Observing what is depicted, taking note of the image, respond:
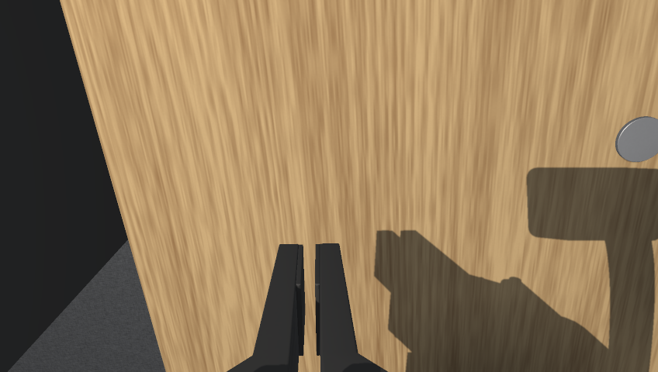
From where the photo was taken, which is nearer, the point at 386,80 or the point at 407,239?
the point at 386,80

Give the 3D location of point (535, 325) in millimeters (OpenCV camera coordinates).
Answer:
(101, 68, 215)

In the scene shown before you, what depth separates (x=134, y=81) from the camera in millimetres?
176

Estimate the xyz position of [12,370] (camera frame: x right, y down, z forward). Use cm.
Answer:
(-104.8, 61.2, 145.4)

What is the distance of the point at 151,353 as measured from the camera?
1.399 metres

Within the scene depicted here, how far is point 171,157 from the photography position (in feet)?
0.618

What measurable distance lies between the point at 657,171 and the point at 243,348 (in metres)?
0.207

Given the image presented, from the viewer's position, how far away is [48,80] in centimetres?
57.5

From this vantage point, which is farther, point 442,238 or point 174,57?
point 442,238

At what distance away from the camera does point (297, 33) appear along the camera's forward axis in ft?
0.546

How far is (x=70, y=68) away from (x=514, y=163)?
641 millimetres

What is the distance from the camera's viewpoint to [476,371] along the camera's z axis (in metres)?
0.229

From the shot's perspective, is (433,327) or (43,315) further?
(43,315)

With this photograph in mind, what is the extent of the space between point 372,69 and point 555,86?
7.1cm

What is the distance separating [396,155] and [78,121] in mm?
600

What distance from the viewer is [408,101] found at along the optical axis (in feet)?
0.573

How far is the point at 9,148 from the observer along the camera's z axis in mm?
505
